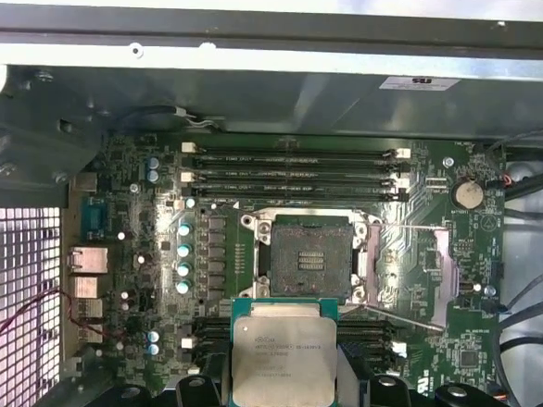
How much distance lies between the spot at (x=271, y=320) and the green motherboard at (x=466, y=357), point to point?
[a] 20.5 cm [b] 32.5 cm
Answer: a
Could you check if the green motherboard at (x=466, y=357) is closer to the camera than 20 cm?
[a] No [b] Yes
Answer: a
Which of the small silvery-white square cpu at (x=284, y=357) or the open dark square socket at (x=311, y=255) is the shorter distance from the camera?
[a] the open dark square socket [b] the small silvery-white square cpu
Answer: b
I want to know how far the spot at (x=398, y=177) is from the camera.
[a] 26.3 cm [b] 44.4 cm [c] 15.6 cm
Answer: a
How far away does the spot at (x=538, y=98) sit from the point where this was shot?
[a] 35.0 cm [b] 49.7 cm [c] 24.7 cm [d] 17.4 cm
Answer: d
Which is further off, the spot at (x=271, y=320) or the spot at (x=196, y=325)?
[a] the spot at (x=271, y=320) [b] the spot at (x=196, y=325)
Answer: b
